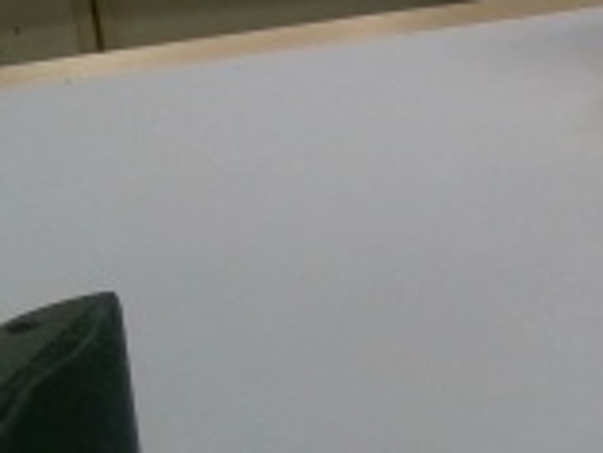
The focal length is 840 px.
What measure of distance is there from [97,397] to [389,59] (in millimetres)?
410

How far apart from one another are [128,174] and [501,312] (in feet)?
0.554

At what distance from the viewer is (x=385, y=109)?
41.3 cm

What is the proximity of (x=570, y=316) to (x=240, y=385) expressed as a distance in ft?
0.361

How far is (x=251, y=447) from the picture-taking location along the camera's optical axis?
22.5 centimetres

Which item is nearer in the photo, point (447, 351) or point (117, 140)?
point (447, 351)

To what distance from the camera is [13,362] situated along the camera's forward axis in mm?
80

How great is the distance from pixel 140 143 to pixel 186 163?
0.096 feet

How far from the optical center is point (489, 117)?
1.333ft

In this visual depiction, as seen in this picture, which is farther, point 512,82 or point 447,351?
point 512,82

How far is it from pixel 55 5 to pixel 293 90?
1181 mm

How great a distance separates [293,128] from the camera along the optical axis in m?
0.396

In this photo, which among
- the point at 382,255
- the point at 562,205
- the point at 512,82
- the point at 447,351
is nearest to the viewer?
the point at 447,351

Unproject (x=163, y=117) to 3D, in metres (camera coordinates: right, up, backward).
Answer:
(-0.062, 0.050, -0.408)

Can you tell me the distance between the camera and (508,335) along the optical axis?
26.0 cm

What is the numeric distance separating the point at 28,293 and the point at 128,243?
0.039 metres

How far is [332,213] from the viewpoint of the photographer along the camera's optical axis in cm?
32.9

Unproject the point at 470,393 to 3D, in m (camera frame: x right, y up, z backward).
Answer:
(0.049, -0.049, -0.238)

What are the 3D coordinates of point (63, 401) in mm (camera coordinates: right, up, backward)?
(-22, -16, -82)

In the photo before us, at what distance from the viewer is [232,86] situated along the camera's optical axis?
0.439 meters

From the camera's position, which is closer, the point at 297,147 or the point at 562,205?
the point at 562,205

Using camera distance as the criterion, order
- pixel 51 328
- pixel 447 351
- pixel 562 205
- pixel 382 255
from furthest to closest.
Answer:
pixel 562 205, pixel 382 255, pixel 447 351, pixel 51 328

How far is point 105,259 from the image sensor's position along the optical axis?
0.305 metres
